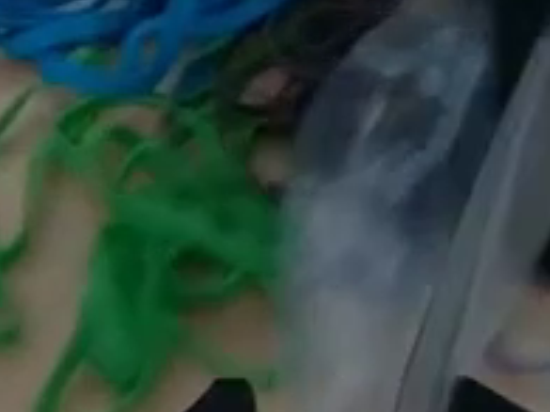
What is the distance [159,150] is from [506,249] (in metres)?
0.126

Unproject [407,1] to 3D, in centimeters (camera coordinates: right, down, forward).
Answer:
(3.8, -5.8, 26.4)

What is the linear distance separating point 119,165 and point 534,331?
4.55 inches

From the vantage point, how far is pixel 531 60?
0.136 meters

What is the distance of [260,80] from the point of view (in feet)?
0.866

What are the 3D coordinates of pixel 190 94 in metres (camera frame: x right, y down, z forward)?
(-0.024, -0.031, 0.257)

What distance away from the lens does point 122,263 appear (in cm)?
22.0

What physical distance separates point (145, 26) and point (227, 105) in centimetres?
3.1

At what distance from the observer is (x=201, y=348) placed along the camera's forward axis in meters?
0.220

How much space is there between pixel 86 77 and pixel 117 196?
0.039 meters

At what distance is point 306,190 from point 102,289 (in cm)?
6.1

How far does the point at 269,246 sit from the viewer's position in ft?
0.760

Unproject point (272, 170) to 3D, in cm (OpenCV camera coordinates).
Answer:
(-0.1, -0.9, 24.8)

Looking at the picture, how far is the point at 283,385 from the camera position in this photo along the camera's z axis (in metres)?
0.214

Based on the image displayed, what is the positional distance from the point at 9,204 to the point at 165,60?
58 mm

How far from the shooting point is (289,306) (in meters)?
0.225

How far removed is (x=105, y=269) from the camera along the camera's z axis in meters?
0.210

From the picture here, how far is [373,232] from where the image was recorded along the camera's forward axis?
22.4cm
